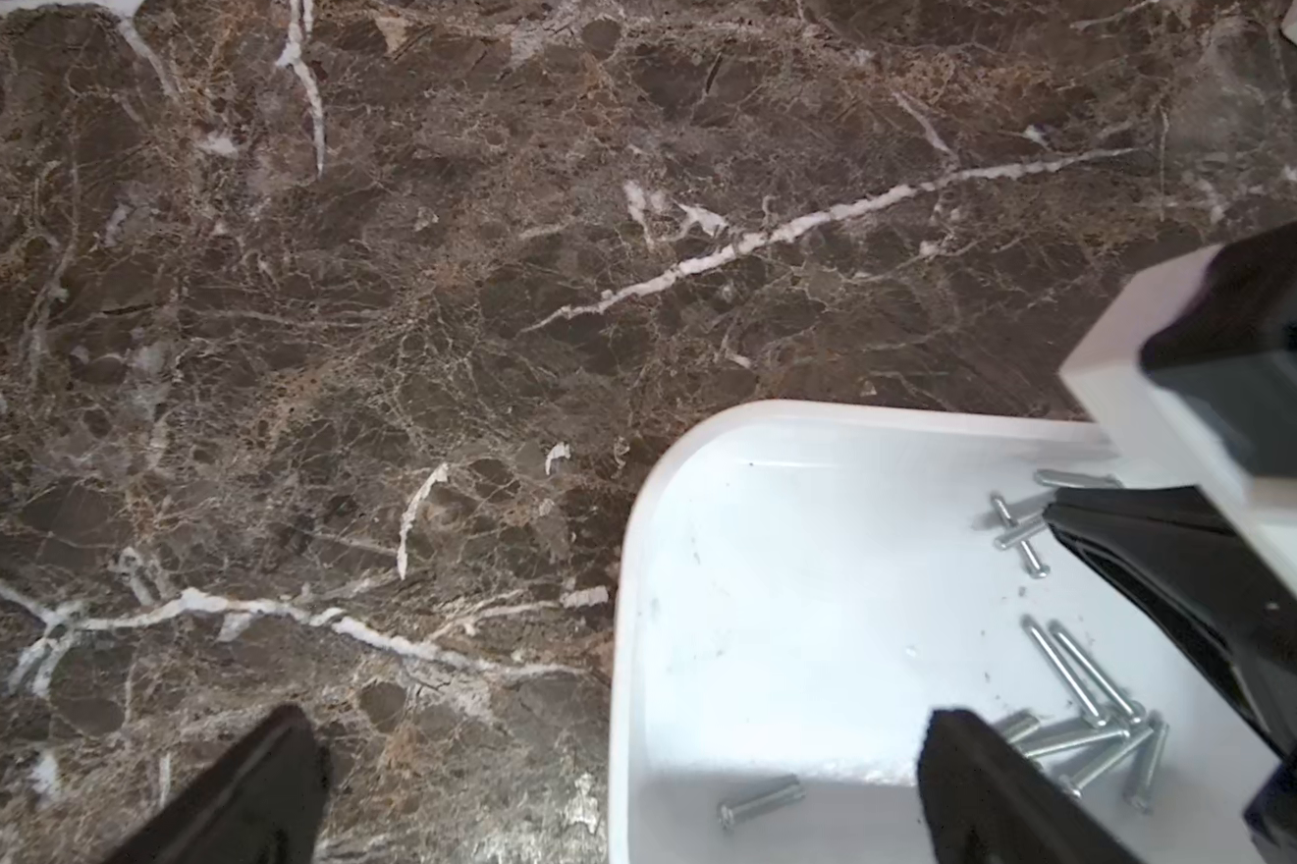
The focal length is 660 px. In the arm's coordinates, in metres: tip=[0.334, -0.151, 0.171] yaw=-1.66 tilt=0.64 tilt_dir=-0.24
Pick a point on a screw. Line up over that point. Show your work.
Screw: pixel (738, 809)
Where the gripper would land: (578, 585)
Gap right in the image ~ 0.059 m
Gap up in the image ~ -0.075 m
Image right, in the arm's axes = (cos(yaw), sin(yaw)) = (cos(-1.66), sin(-1.66)) = (-0.089, -0.996)
Image up, in the arm's axes = (-sin(yaw), cos(yaw)) = (0.996, -0.089)
Move = gap right * image right + gap up * image up = 0.059 * (-0.089, -0.996) + (-0.075) * (0.996, -0.089) = (-0.080, -0.052) m
Target = tip + move = (0.334, -0.151) + (-0.080, -0.052) = (0.254, -0.203) m
Distance to move = sqrt((-0.080)**2 + (-0.052)**2) = 0.095 m
Lined up before moving (within 0.02 m)? 0.095 >= 0.02, so no
